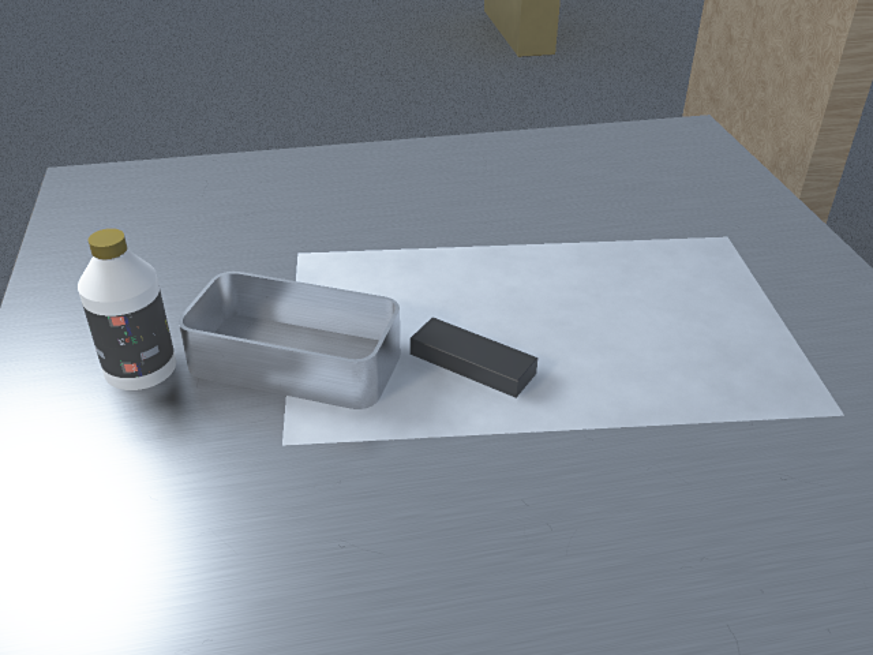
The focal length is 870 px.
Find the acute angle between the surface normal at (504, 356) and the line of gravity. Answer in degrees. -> 0
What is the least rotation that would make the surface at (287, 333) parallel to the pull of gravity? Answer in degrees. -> 90
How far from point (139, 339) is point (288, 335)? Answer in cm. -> 15
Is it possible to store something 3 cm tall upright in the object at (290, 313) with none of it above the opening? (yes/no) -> Yes
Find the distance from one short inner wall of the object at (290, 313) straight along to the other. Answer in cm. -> 19
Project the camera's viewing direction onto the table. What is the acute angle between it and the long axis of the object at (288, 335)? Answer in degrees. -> 75
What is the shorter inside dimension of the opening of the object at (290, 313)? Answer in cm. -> 9
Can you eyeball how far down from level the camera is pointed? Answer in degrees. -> 38
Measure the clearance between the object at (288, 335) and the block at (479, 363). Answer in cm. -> 1
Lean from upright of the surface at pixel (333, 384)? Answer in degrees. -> 0
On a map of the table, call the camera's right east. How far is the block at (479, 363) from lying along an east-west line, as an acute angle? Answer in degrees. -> 32
